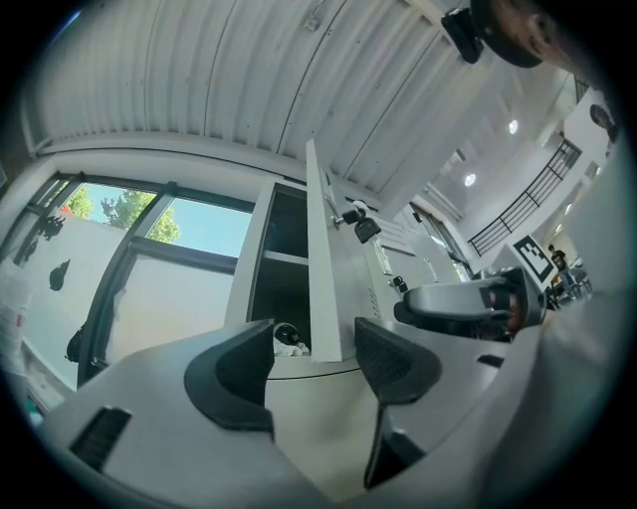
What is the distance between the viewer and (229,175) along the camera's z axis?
3.522ft

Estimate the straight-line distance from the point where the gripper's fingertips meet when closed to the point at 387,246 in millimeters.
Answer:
410

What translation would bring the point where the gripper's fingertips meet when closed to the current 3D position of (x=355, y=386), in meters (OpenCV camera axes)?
(0.055, 0.167, 0.079)

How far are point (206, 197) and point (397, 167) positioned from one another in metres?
1.95

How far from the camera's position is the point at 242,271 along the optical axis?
0.23 meters

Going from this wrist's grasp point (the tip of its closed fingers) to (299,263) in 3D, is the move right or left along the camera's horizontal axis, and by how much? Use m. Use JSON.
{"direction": "left", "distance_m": 0.049}

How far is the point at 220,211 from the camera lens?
1.18m

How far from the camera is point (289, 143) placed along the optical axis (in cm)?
119.7

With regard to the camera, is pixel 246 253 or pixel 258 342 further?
pixel 246 253

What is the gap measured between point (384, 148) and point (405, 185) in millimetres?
425

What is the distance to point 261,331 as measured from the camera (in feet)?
0.24

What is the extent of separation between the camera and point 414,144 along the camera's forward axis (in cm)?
118.0

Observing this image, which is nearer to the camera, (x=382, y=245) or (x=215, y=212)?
(x=382, y=245)

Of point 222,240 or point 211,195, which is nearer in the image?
point 222,240

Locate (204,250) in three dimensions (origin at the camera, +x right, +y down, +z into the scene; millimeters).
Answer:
(-800, 2, 932)

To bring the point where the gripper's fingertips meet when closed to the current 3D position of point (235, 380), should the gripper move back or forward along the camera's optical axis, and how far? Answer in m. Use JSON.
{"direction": "back", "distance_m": 0.063}

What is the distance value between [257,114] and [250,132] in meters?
0.17

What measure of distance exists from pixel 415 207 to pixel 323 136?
4.30 m

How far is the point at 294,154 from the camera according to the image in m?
1.29

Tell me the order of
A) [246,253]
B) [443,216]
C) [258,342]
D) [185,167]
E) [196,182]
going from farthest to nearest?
[443,216]
[196,182]
[185,167]
[246,253]
[258,342]

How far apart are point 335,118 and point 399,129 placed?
0.62 meters

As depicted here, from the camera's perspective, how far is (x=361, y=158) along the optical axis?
134.4 centimetres

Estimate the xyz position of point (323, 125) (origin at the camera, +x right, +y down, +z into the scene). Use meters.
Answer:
(0.064, -1.077, 1.085)

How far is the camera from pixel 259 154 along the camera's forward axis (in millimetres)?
1140

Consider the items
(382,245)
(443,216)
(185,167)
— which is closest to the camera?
(382,245)

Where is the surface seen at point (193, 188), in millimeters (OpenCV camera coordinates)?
(-1127, -565, 1097)

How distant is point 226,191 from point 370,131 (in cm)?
141.6
